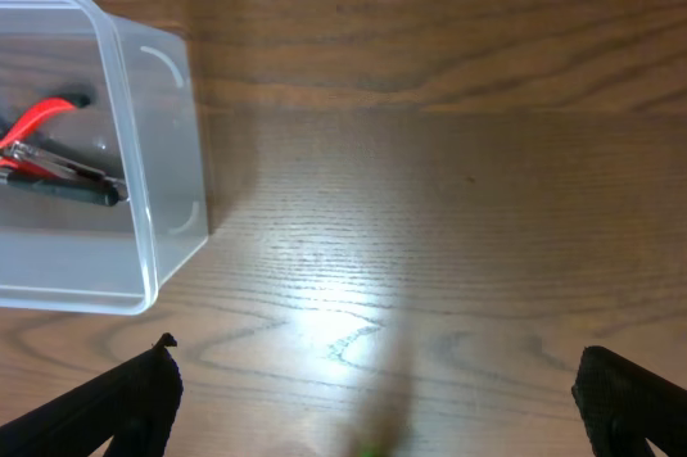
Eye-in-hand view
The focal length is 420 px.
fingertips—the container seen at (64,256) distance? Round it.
34 cm.
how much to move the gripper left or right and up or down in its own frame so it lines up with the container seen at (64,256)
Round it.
25 cm left / 9 cm down.
